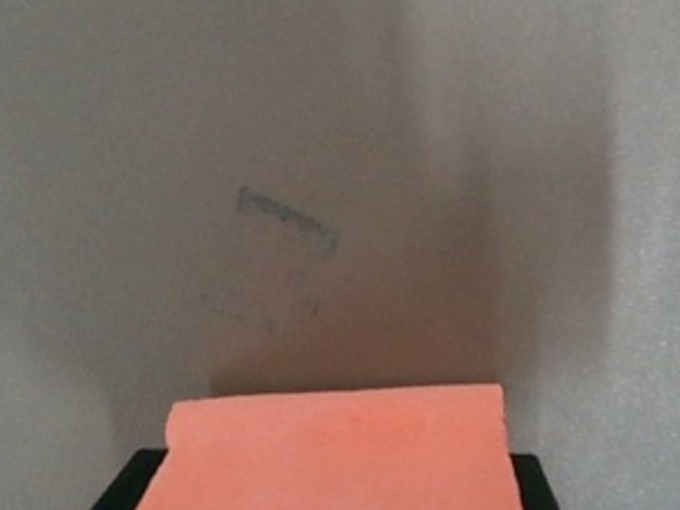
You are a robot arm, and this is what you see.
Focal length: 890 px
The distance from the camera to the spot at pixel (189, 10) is 6.1 in.
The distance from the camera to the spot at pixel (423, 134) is 6.1 in.
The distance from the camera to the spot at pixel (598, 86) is 5.9 in.
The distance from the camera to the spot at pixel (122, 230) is 6.6 in.
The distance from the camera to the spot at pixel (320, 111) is 6.2 in.
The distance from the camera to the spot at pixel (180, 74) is 6.2 in.
